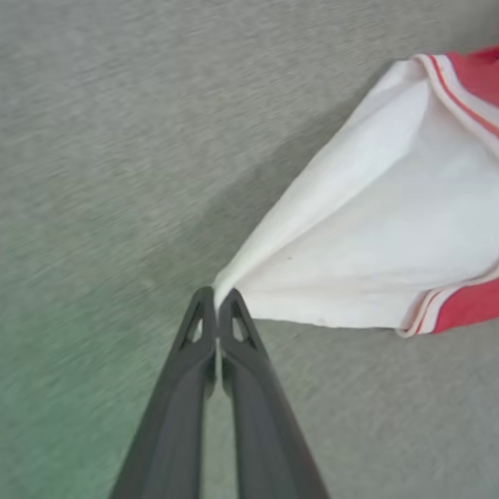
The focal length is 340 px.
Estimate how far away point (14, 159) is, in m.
0.134
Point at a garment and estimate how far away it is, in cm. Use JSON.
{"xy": [405, 235], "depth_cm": 14.8}
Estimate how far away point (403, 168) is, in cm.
16.0
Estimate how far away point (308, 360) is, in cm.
14.4
